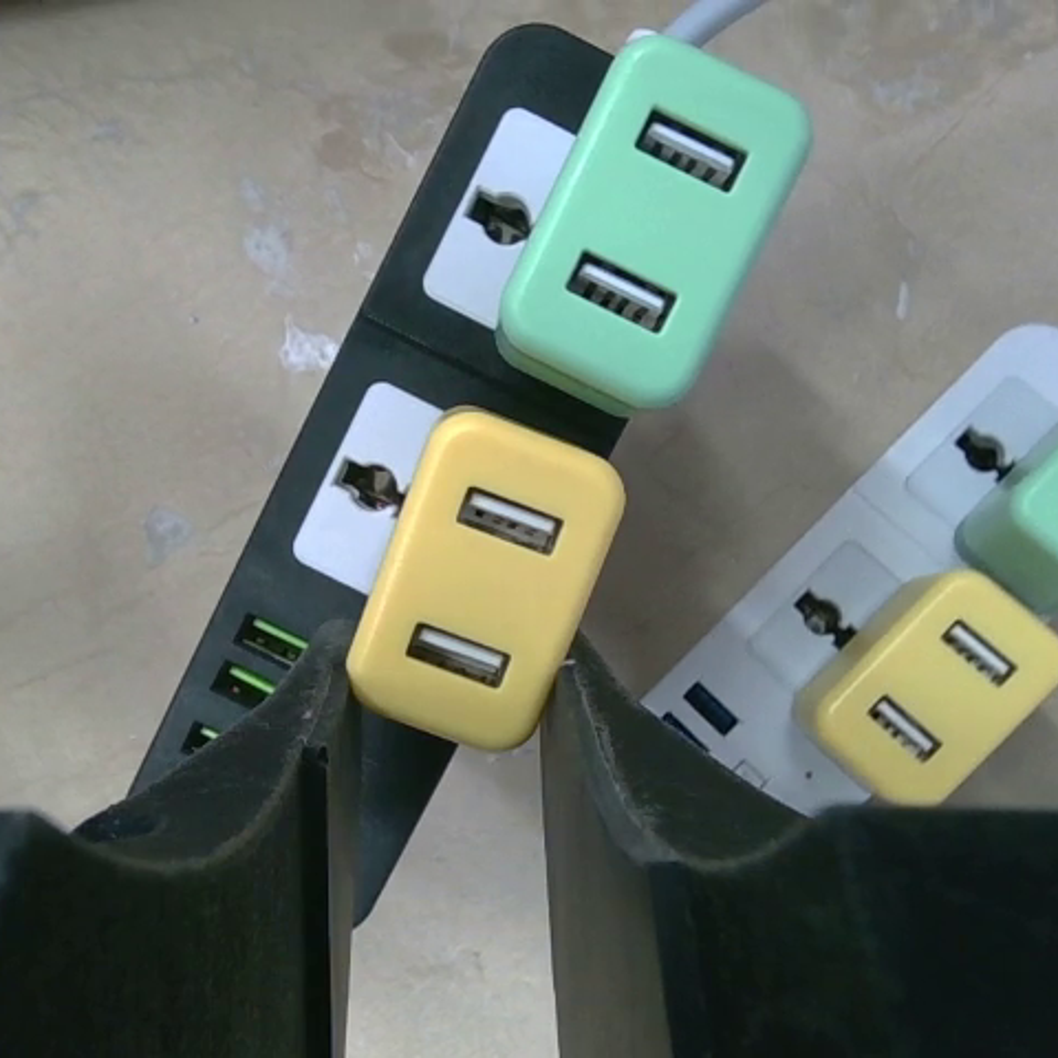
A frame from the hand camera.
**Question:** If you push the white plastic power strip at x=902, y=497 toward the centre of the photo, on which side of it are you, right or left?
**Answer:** right

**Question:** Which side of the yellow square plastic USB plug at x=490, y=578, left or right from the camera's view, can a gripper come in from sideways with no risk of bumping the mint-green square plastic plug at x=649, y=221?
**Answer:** left

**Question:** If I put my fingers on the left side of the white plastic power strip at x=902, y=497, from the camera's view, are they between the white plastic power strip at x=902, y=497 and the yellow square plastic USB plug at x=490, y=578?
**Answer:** yes

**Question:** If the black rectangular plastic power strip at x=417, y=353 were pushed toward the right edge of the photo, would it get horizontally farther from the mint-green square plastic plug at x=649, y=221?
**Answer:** no

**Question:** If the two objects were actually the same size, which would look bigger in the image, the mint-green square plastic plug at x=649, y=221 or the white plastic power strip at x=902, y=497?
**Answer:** the mint-green square plastic plug

